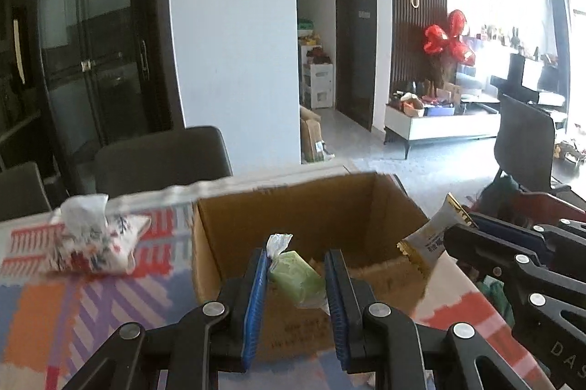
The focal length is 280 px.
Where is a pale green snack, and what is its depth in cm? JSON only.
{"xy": [293, 274], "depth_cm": 11.8}
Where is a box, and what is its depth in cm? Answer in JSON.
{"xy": [361, 214], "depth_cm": 38.1}
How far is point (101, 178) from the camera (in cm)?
60.2
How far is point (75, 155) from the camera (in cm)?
124.9
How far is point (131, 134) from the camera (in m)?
1.319
